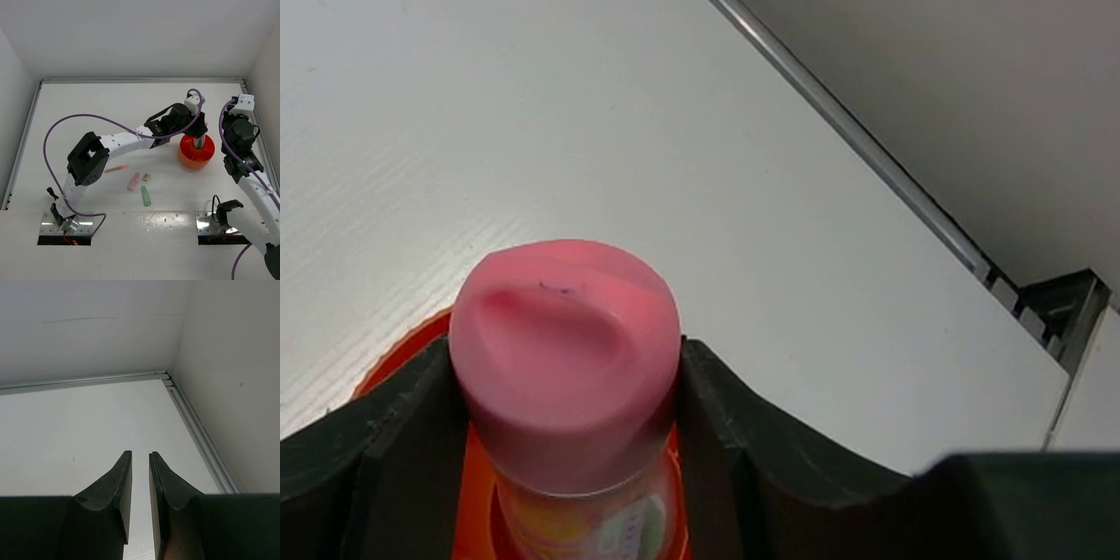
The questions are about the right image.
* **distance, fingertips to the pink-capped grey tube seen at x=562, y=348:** 2.0 cm
